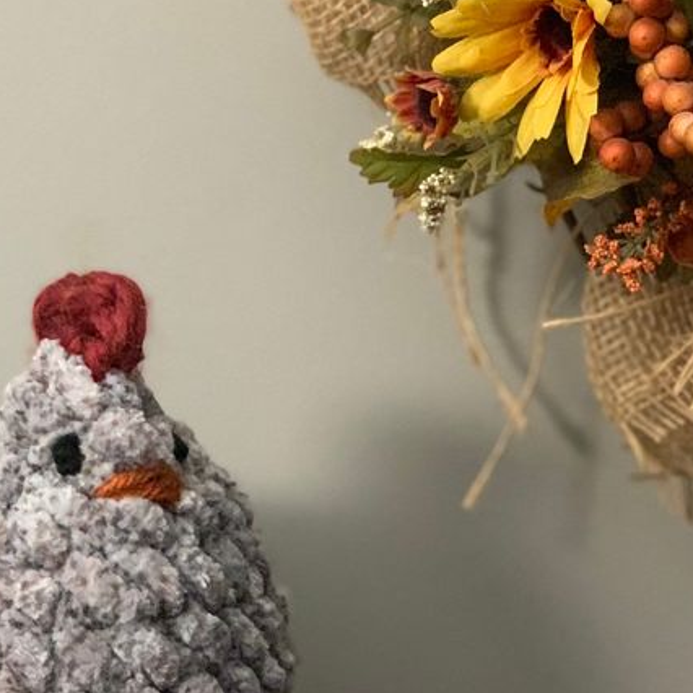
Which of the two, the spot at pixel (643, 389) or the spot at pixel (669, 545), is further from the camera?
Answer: The spot at pixel (669, 545).
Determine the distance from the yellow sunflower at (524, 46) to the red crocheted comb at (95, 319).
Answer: Roughly 5.8 in.
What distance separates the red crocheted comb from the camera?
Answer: Roughly 23.8 in.
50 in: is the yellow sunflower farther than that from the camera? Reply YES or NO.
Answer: NO.
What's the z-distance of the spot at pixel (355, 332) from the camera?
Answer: Roughly 30.8 in.
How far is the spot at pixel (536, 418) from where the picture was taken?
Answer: Roughly 31.2 in.
